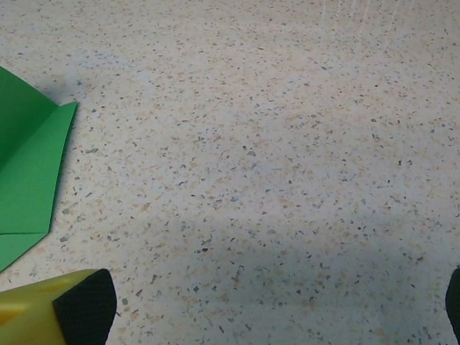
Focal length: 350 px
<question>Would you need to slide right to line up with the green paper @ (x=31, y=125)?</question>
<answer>No.</answer>
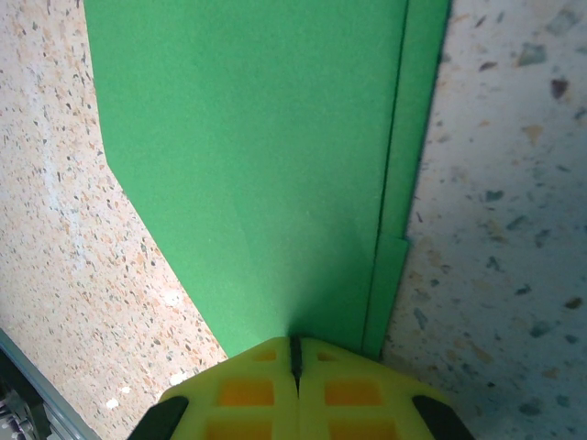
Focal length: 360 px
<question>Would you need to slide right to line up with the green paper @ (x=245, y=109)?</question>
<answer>No.</answer>
